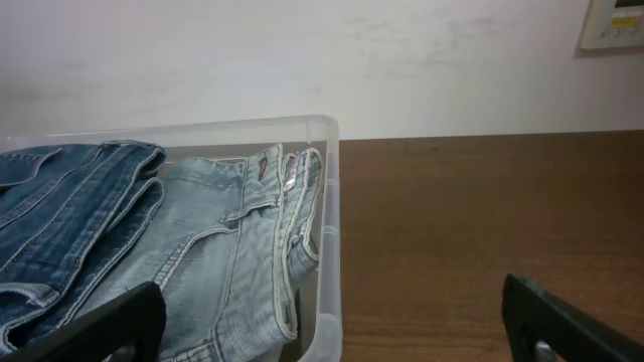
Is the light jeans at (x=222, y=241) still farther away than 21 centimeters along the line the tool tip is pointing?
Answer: No.
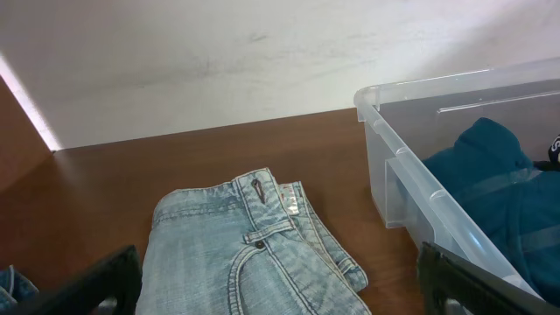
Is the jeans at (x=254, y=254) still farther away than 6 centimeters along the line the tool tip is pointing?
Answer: Yes.
